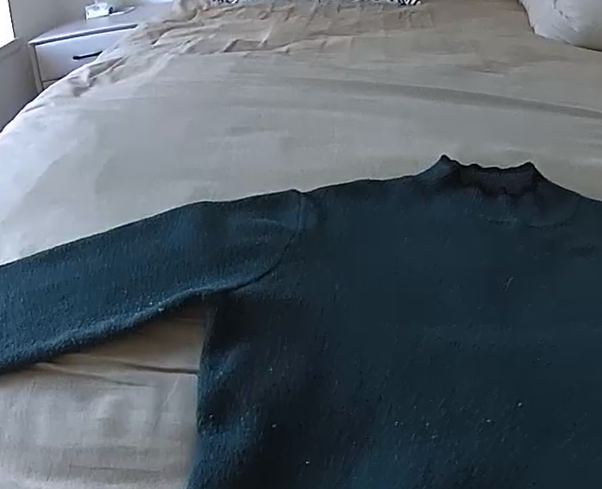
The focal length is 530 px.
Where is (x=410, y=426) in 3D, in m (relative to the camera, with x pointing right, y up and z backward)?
(0.060, -0.098, -0.272)

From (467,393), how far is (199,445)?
156 millimetres

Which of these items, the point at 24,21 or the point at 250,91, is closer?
the point at 250,91

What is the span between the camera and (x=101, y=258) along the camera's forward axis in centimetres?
41.1

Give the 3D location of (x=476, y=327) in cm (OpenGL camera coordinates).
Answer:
(11.7, -5.3, -33.7)

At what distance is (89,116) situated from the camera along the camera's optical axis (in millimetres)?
705

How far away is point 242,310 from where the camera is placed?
13.92 inches

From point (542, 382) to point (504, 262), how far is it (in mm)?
128

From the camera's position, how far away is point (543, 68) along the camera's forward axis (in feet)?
3.149

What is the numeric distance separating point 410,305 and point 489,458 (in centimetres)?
12.7

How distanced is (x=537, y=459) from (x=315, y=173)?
34.9 cm

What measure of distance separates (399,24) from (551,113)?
632 mm

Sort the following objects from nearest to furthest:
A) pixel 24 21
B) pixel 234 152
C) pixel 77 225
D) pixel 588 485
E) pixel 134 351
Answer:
pixel 588 485 < pixel 134 351 < pixel 77 225 < pixel 234 152 < pixel 24 21

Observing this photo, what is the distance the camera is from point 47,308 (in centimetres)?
36.0

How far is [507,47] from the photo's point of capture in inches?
43.82

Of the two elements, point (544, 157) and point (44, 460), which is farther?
point (544, 157)

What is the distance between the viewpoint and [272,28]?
1.173m

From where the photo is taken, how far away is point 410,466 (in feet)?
0.824

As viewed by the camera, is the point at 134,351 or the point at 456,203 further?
the point at 456,203

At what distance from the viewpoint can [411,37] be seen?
3.613ft

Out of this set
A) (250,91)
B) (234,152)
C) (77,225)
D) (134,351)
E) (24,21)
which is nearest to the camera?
(134,351)

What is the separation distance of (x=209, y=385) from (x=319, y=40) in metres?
0.906

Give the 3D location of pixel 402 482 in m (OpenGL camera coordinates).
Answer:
(0.051, -0.118, -0.244)
